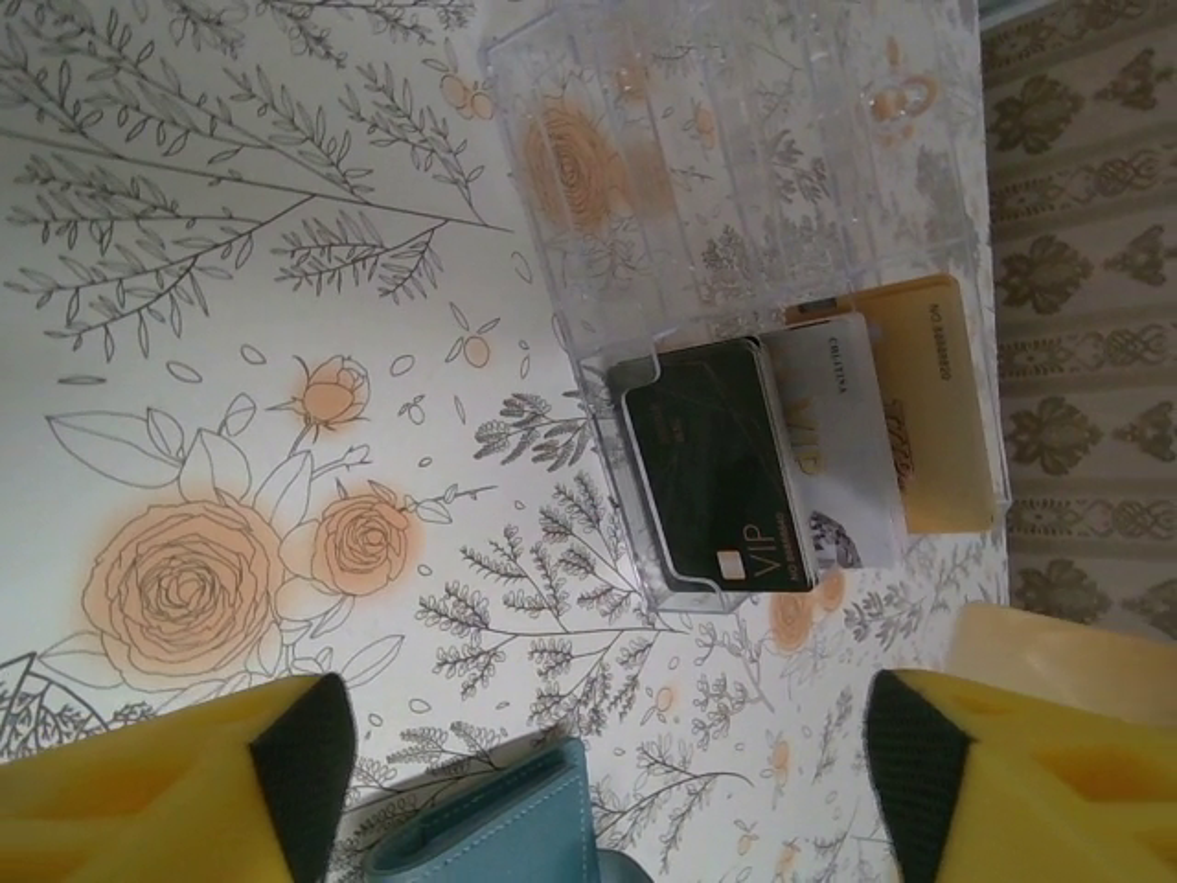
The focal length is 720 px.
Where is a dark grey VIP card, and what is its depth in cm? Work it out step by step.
Position in the image: (701, 422)
Edges: (684, 351), (742, 588)
Apparent size = √((742 − 684)² + (588 − 351)²) = 244 px
True size ≈ 8.6 cm
Distance = focal length × true size ÷ apparent size = 720 × 8.6 ÷ 244 = 25.4 cm
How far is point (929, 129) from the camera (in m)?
0.494
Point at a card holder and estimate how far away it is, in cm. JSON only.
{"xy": [521, 826], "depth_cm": 19.9}
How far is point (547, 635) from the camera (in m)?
0.230
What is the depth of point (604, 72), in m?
0.259
